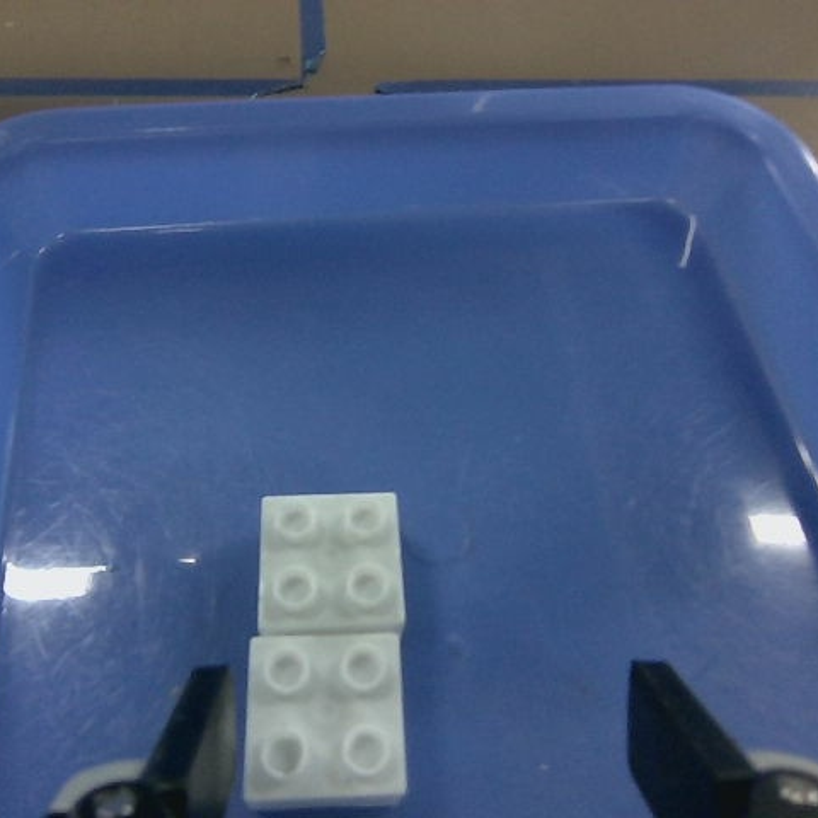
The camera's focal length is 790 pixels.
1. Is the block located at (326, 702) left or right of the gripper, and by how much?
Left by 2.1 centimetres
